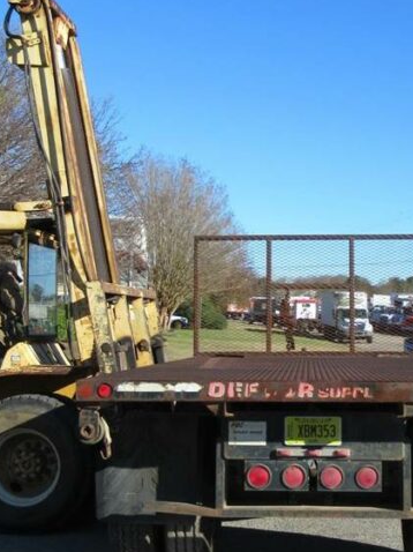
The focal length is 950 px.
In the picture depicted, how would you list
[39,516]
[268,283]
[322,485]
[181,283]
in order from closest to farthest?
[322,485] → [39,516] → [268,283] → [181,283]

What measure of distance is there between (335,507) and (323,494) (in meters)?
0.12

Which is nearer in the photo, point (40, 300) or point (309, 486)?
point (309, 486)

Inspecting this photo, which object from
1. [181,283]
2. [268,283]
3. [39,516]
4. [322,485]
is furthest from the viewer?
[181,283]

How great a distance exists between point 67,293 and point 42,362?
24.4 inches

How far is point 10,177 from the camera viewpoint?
69.4 ft

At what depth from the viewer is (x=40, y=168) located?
2149 cm

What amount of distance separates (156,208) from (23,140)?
16722 millimetres

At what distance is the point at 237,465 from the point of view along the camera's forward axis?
5.76 metres

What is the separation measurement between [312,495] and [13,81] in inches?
680

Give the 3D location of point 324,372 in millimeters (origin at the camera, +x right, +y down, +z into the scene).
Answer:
(786, 640, 6263)

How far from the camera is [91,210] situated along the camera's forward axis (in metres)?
8.82

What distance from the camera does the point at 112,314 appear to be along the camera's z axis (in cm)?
863

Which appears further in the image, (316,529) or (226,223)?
(226,223)

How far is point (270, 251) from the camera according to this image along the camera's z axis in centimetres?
1173

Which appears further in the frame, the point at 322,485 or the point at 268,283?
the point at 268,283

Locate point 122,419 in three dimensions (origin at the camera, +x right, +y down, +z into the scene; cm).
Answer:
(-50, 86, 575)

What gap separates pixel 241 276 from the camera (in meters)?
36.4

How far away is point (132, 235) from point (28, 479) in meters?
21.9

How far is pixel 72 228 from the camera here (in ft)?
26.9

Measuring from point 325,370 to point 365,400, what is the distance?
130cm

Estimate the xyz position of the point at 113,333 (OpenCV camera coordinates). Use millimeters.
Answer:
(-815, 504, 8450)

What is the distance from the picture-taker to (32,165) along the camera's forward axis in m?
21.7
